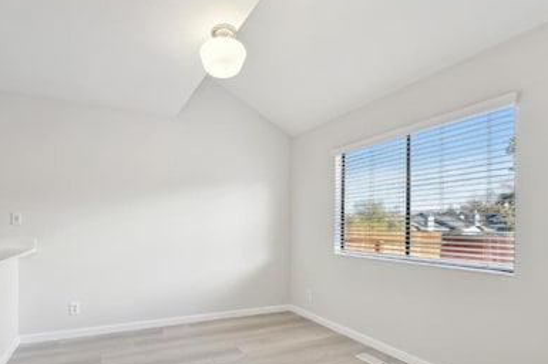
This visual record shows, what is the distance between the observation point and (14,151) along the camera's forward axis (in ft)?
7.32

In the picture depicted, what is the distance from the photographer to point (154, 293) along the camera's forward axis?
2.80m

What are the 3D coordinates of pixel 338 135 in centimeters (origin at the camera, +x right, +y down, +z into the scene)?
(60, -46, 349)

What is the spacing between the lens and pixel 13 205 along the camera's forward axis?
2.15 metres

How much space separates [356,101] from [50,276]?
3.48 meters

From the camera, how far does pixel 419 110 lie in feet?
9.26

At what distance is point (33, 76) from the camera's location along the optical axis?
2139 mm

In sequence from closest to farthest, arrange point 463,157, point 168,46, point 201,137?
point 168,46
point 463,157
point 201,137

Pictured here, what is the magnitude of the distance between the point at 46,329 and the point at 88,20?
264 cm

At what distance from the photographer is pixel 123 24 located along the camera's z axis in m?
1.88

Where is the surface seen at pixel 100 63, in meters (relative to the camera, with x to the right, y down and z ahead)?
(-1.41, -0.93, 2.16)

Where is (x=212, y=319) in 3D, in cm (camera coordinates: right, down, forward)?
(-76, 165, 312)

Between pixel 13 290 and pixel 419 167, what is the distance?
12.2ft

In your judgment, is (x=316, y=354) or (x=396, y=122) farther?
(x=396, y=122)

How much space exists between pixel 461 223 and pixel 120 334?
314 centimetres

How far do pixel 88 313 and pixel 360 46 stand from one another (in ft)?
11.3

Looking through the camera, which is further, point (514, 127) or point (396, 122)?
point (396, 122)

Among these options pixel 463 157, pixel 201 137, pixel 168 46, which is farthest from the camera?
pixel 201 137

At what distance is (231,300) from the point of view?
10.8 feet

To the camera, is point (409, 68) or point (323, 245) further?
point (323, 245)

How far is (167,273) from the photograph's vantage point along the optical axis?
2911mm

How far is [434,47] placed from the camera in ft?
8.42

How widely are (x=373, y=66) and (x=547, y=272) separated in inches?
74.1
